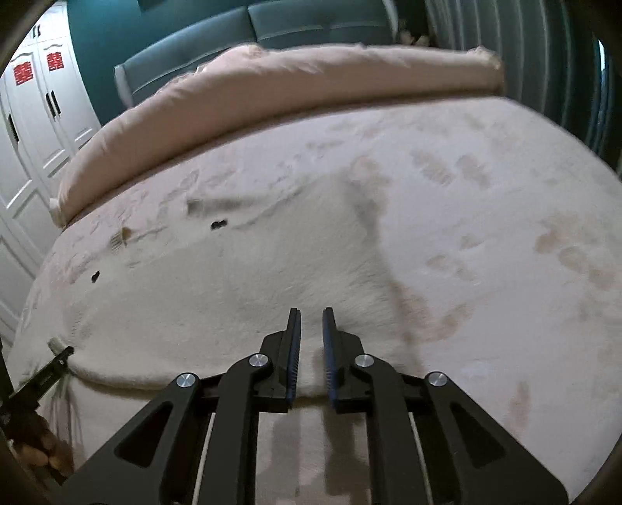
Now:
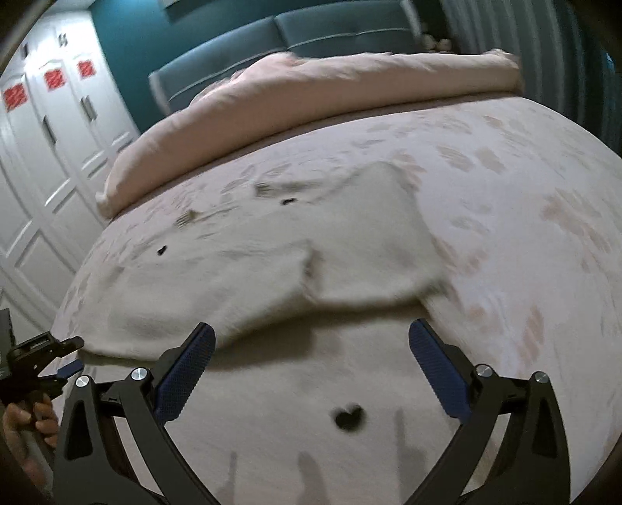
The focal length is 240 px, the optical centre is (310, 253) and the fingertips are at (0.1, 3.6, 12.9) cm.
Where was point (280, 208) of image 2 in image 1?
[208, 233]
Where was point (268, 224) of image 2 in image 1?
[191, 256]
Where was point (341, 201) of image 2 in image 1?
[274, 228]
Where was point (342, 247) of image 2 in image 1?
[268, 296]
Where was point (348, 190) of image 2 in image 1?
[285, 212]
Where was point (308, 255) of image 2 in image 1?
[226, 309]
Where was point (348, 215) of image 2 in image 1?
[280, 248]
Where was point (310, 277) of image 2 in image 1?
[226, 338]
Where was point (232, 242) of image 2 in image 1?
[152, 278]
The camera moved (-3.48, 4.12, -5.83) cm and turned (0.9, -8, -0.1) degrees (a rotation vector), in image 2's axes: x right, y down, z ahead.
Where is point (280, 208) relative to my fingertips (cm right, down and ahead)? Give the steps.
Match in image 1: (208, 233)
Lens distortion: too large to triangulate
Estimated depth ≈ 30.7 cm
Right of the camera ≈ -3.9 cm
Down from the camera ≈ -5.9 cm
From the fingertips = (right, down, depth) - fingertips = (-3.9, -5.9, 30.7) - (0.1, 3.6, 12.9) = (-4.0, -9.5, 17.8) cm
If I closed now, would that point be between the fingertips? no
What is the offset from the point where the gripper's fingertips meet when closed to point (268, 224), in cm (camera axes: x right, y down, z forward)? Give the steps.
Match in image 1: (191, 256)
Lens distortion: too large to triangulate
Estimated depth ≈ 28.5 cm
Right of the camera = (x - centre x) · depth / focal length = (268 - 310) · 28.5 / 240 = -5.0 cm
Down from the camera = (y - centre y) · depth / focal length = (224 - 253) · 28.5 / 240 = -3.4 cm
From the fingertips = (right, down, depth) - fingertips = (-5.0, -3.4, 28.5) - (0.1, 3.6, 12.9) = (-5.1, -7.0, 15.6) cm
If I closed now, would that point be between the fingertips? no
